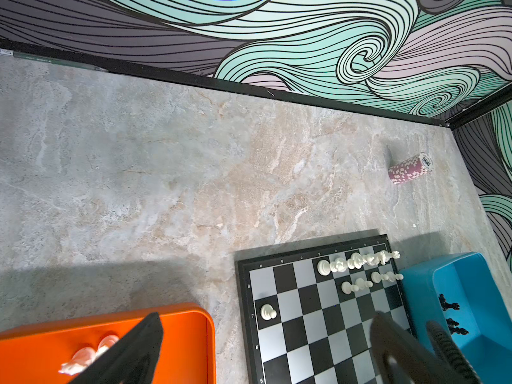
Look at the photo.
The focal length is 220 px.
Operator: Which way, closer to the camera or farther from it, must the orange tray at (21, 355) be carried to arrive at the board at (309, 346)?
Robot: farther
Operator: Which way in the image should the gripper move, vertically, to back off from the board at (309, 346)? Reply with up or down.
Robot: up
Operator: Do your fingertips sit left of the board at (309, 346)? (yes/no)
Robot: yes
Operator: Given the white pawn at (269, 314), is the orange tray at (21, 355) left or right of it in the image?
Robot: left
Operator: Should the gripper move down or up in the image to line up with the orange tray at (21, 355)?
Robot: down
